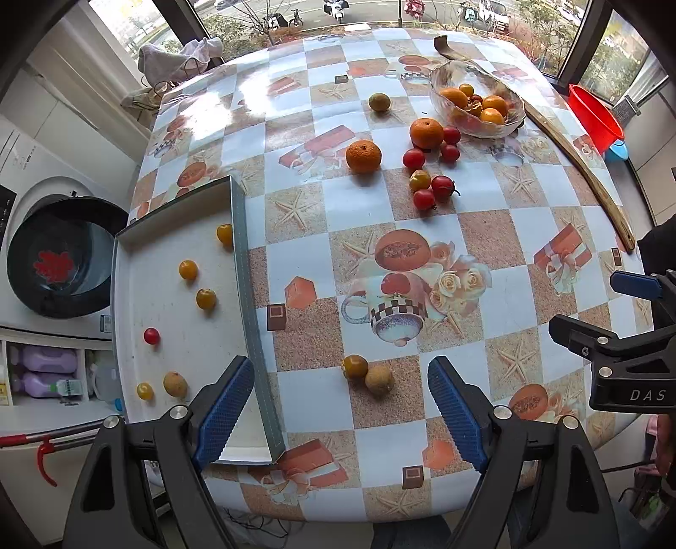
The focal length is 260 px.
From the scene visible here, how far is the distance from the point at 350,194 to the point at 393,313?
0.422 feet

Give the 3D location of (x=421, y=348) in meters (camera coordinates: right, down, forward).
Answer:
(0.073, 0.054, 0.223)

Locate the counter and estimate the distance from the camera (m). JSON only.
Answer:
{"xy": [486, 236], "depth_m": 0.232}

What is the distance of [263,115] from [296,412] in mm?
380

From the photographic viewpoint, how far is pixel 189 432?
65 millimetres

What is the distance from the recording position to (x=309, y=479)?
207 millimetres

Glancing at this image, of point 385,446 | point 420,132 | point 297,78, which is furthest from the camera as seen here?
point 297,78

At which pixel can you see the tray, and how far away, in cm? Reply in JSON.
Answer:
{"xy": [243, 270], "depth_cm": 23.8}

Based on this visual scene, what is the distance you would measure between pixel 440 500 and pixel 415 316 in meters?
0.19

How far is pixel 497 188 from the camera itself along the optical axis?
239mm

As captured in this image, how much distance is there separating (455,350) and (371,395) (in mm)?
86

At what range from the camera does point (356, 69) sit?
0.989 ft

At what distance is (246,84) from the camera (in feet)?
1.08

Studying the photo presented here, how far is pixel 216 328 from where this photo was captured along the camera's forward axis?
0.814 feet

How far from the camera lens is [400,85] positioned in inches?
11.14

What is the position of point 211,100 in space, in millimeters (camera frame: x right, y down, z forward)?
(-233, -340, 335)

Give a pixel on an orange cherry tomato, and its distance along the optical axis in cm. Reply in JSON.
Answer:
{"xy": [355, 366], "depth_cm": 21.1}

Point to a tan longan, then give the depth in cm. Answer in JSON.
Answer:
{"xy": [379, 380], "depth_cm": 20.2}

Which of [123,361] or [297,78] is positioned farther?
[297,78]

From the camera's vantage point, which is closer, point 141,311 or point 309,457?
point 309,457

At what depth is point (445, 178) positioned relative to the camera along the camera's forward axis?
9.01 inches
